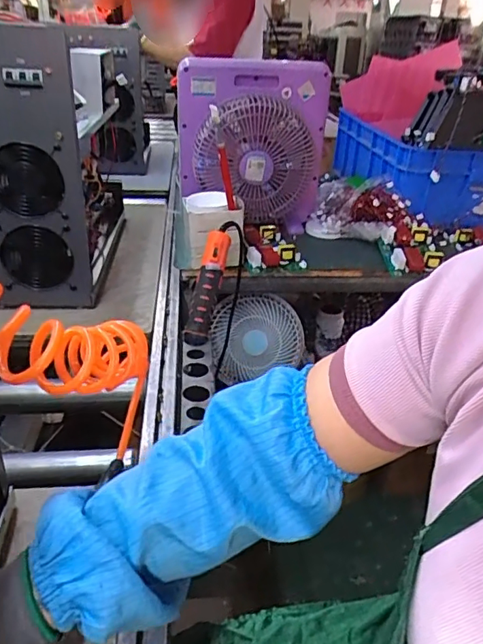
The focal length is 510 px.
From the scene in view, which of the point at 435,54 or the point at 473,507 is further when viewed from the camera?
the point at 435,54

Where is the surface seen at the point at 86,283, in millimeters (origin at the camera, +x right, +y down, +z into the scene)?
(-260, -64, 858)

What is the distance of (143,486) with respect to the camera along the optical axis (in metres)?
0.352

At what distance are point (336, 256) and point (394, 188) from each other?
233mm

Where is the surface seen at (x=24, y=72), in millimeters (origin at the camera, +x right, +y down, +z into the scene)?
(-285, -327, 669)

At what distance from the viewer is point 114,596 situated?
0.325 meters

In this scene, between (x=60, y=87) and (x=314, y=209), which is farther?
(x=314, y=209)

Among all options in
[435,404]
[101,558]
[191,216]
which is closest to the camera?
[435,404]

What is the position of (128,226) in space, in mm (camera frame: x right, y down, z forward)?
(-262, -222, 1190)

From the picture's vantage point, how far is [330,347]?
4.496 feet

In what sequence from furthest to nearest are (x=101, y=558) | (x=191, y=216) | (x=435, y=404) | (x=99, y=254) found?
1. (x=99, y=254)
2. (x=191, y=216)
3. (x=101, y=558)
4. (x=435, y=404)

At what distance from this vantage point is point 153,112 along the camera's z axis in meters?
2.164

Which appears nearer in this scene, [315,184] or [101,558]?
[101,558]

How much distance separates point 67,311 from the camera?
86.8 cm

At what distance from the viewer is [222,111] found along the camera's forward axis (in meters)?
1.003

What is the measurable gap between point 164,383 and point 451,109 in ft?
2.425

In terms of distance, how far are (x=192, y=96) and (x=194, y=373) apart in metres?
0.552

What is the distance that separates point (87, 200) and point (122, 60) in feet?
1.878

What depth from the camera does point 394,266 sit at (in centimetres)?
100.4

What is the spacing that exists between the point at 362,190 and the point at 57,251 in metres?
0.668

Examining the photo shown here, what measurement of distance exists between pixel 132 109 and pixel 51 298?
0.818m

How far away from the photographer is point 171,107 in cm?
236.8

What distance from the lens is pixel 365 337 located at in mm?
331
